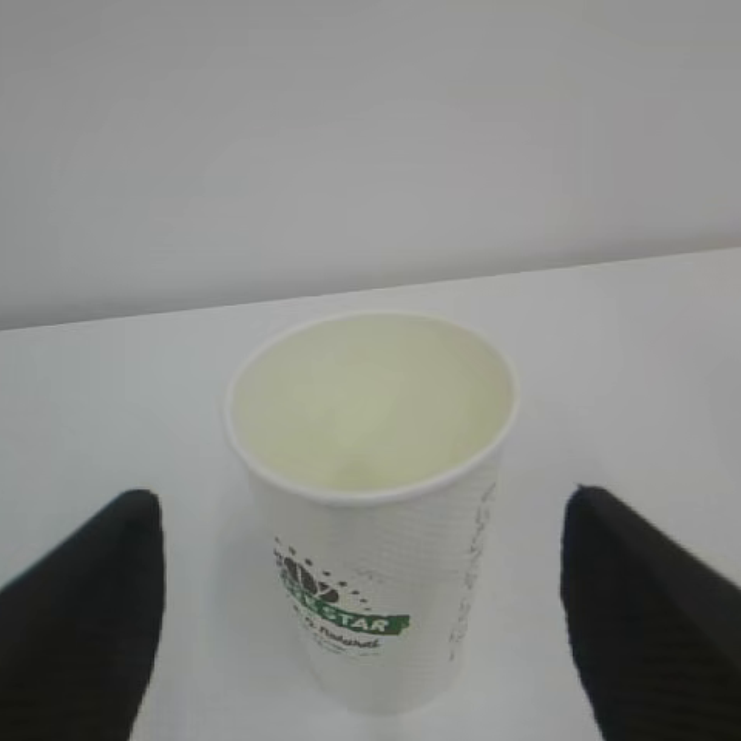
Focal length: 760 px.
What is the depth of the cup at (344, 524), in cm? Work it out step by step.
Actual span: about 12.2 cm
Edges: (312, 668), (392, 314)
Span in pixels = sqrt((392 - 312)^2 + (668 - 314)^2) = 363 px
Depth = focal length * actual span / span in pixels = 760 * 12.2 / 363 = 25.5 cm
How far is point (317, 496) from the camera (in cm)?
18.4
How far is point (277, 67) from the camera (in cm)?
42.8
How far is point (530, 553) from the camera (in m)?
0.306
